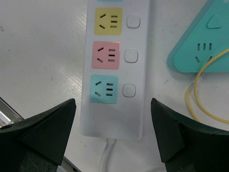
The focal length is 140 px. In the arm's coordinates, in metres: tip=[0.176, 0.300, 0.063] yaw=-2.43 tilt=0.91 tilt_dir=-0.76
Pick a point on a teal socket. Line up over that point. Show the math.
Teal socket: pixel (104, 89)
Going straight down, the gripper lands at: (115, 101)
Error right in the picture ≈ -0.014 m
Error up in the picture ≈ 0.014 m
Picture right, in the arm's axes = (cos(yaw), sin(yaw)) = (cos(-2.43), sin(-2.43)) = (-0.757, -0.653)
Picture up, in the arm's axes = (-sin(yaw), cos(yaw)) = (0.653, -0.757)
Move = error right · picture right + error up · picture up = -0.014 · (-0.757, -0.653) + 0.014 · (0.653, -0.757) = (0.020, -0.001) m
Target = tip + move = (0.176, 0.300) + (0.020, -0.001) = (0.196, 0.299) m
Length of the move = √(0.020² + (-0.001)²) = 0.02002 m
Lined up before moving (within 0.02 m)? 0.02002 ≥ 0.02, so no
